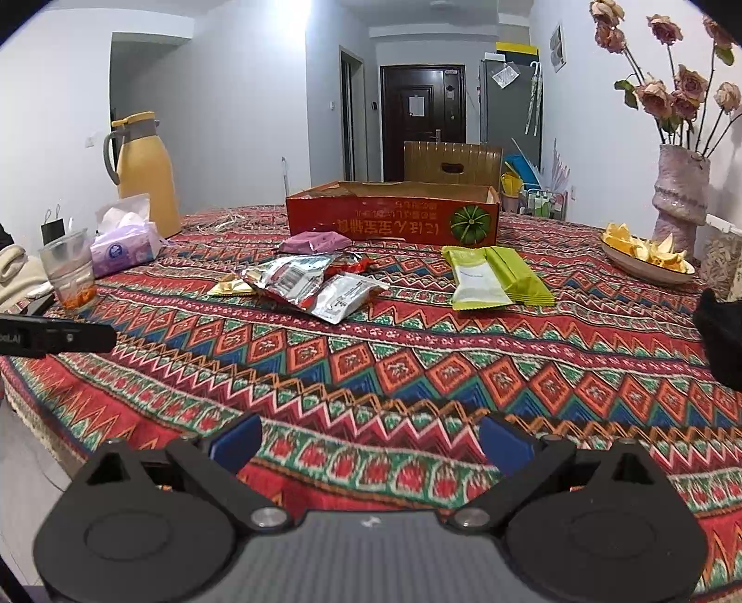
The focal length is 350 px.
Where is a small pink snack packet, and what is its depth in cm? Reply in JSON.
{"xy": [316, 242], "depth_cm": 45.2}
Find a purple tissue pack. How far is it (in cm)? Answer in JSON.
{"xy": [123, 248], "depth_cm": 46.8}
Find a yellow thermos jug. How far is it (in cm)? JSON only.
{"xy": [142, 174], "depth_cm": 55.8}
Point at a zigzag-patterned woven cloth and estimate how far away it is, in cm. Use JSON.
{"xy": [418, 353], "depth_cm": 25.3}
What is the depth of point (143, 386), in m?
0.221
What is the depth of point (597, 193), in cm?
123.7
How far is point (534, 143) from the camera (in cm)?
246.0
